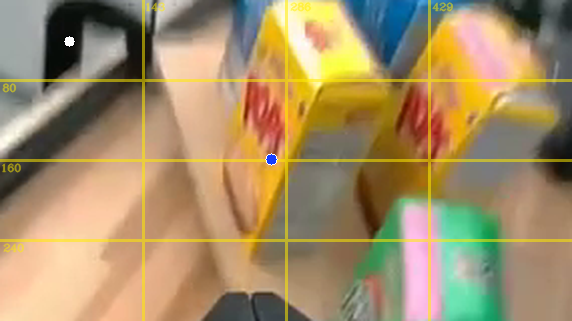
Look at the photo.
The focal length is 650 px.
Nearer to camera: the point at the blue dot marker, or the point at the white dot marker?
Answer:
The point at the blue dot marker sits closer.
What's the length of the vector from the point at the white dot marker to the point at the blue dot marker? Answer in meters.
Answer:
I get 0.273 m.
